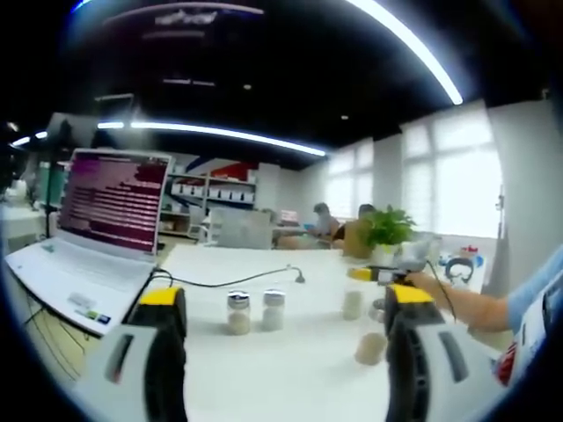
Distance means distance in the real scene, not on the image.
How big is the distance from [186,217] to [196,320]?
5.100 m

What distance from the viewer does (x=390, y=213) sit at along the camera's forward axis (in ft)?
3.359

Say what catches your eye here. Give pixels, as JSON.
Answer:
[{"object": "black cable", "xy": [212, 286]}, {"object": "laptop", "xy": [97, 233]}]

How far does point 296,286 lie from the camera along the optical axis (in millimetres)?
625

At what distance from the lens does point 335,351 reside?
26.9 centimetres

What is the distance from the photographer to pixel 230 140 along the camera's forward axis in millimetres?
4627

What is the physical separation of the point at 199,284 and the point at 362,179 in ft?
11.526

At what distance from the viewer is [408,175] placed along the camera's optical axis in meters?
2.384

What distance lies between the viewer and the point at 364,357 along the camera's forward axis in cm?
23.2

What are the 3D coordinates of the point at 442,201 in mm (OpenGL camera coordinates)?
(2114, 93, -1799)

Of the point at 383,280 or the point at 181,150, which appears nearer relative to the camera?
the point at 383,280

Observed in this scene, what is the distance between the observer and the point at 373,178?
3.129 m

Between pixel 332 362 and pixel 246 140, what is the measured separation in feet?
16.605

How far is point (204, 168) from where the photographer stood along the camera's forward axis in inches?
196.97

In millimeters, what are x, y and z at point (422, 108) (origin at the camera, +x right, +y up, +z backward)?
(2130, 1562, -1940)

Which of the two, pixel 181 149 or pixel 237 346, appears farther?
pixel 181 149

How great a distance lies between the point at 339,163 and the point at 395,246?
3.523 metres
